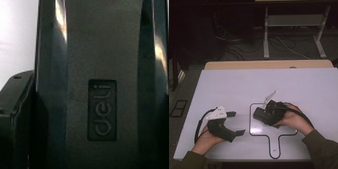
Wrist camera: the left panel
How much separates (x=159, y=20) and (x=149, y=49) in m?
0.011

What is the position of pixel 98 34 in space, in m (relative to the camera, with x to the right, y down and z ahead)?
(0.005, -0.017, 0.082)

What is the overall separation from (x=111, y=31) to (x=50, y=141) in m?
0.040

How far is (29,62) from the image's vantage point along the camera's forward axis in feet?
0.382

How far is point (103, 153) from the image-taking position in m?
0.076

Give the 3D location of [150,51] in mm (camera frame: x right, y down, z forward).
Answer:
(21, -11, 82)

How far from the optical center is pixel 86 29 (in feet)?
0.270

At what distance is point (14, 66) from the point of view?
0.116m

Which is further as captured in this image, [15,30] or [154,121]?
[15,30]

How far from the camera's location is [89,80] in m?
0.080

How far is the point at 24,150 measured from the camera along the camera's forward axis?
7.4 cm

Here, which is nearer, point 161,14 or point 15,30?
point 161,14

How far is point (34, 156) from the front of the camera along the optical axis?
0.077m

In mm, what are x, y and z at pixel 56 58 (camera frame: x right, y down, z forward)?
(-9, -9, 81)

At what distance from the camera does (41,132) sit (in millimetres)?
78

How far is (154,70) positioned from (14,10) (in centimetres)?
7.6

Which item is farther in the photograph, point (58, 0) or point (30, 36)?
point (30, 36)

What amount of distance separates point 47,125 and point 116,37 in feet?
0.118

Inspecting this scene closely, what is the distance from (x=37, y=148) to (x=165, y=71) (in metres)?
0.047

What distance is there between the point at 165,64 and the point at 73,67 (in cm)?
2.9

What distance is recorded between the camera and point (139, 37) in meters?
0.082
